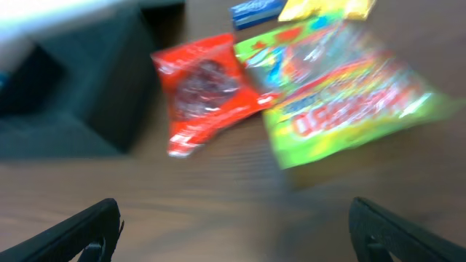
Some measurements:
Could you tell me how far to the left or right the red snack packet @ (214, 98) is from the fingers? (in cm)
left 1.8 cm
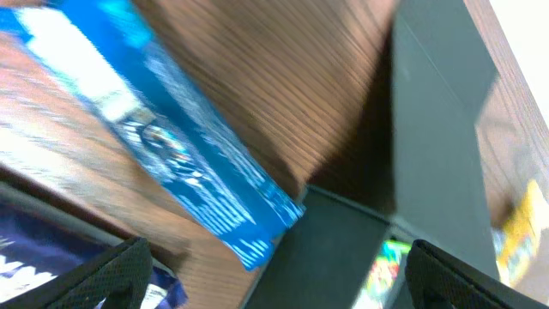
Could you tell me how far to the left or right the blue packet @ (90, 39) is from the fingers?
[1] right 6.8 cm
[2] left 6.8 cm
[2]
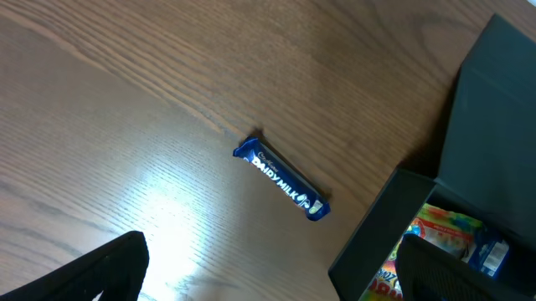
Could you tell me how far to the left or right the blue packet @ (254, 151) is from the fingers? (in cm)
left 1.9 cm
